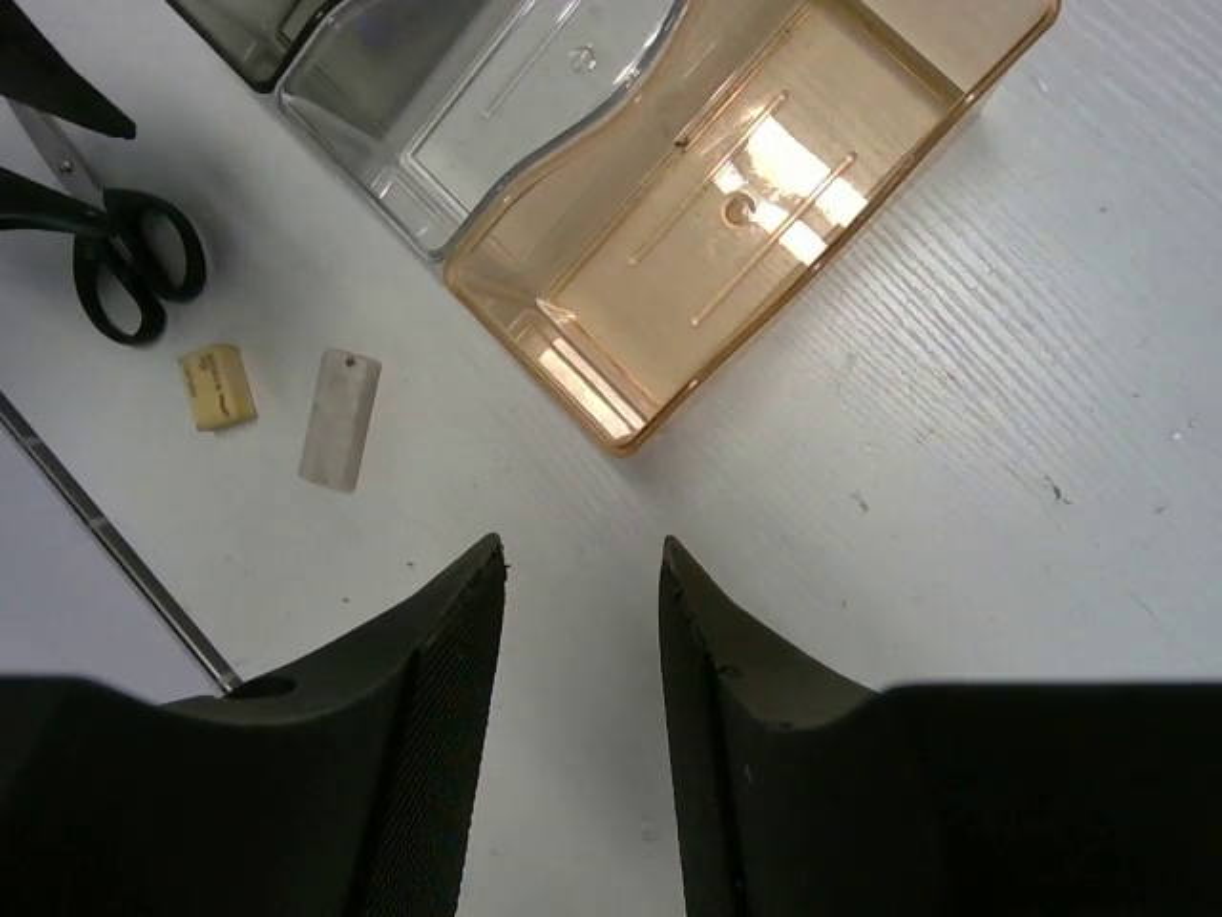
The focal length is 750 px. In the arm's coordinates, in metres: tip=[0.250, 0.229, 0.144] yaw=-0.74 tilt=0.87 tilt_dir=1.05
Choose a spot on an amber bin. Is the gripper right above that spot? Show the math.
Amber bin: pixel (802, 170)
Where the gripper would land: (683, 499)
Offset right in the picture ≈ 0.041 m
Offset up in the picture ≈ 0.114 m
Picture right, in the arm's axes = (cos(yaw), sin(yaw)) = (cos(-0.74), sin(-0.74)) = (0.738, -0.674)
Picture up, in the arm's axes = (-sin(yaw), cos(yaw)) = (0.674, 0.738)
Move = offset right · picture right + offset up · picture up = 0.041 · (0.738, -0.674) + 0.114 · (0.674, 0.738) = (0.107, 0.056) m
New position = tip + move = (0.250, 0.229) + (0.107, 0.056) = (0.357, 0.285) m
Length of the move = √(0.107² + 0.056²) = 0.121 m
Lined up (within 0.02 m)? 0.121 ≥ 0.02, so no
